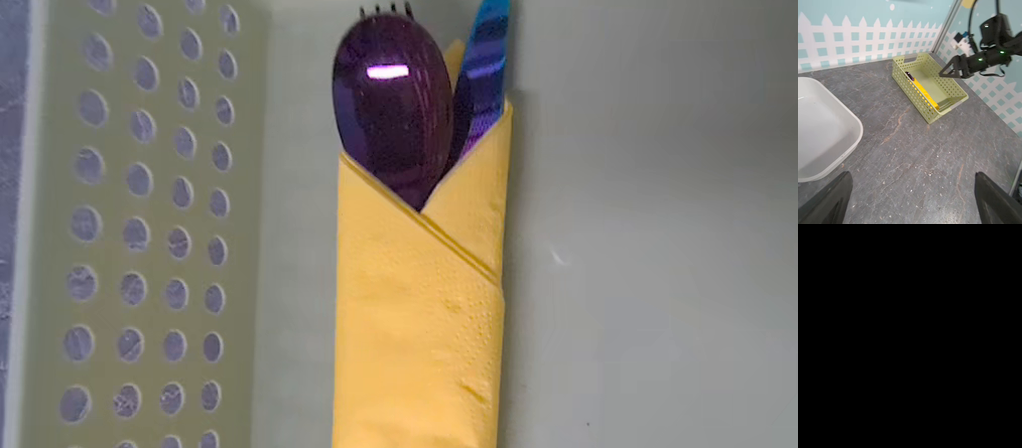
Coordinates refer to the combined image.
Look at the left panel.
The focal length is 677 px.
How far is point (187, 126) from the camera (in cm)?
21.5
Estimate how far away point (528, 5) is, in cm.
21.7
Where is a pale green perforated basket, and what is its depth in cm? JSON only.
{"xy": [148, 302], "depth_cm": 20.0}
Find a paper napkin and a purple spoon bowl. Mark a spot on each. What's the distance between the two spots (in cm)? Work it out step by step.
Paper napkin: pixel (415, 428), depth ~ 20.1 cm
Purple spoon bowl: pixel (390, 111), depth ~ 20.5 cm
Gap in the image plane ~ 9.0 cm
Depth gap = 20.5 - 20.1 = 0.4 cm
Total distance = sqrt(gap in the image plane**2 + depth gap**2) = sqrt(9.0**2 + 0.4**2) = 9.0 cm
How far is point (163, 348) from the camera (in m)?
0.205
